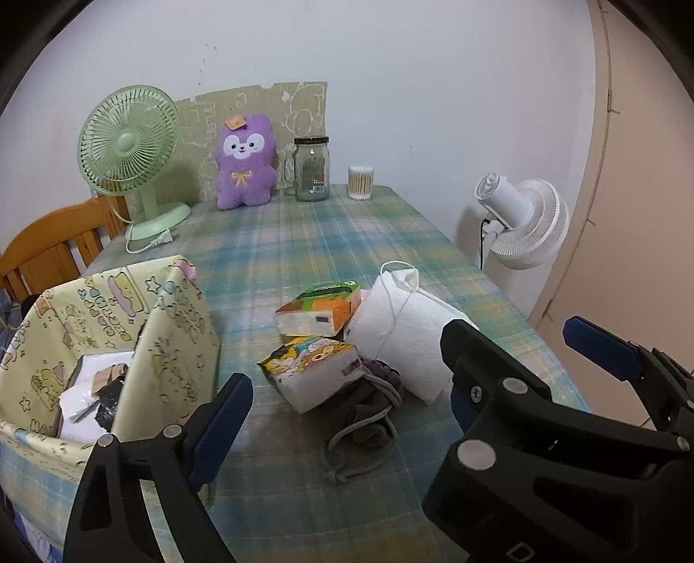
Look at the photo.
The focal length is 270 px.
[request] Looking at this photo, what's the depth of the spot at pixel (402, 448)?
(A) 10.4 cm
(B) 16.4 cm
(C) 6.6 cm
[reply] B
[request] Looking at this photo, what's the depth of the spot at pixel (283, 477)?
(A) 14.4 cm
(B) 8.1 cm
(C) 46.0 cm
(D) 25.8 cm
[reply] A
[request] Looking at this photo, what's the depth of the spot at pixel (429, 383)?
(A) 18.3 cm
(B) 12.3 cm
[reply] A
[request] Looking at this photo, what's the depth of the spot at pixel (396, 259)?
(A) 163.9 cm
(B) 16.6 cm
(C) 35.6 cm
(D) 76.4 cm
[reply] C
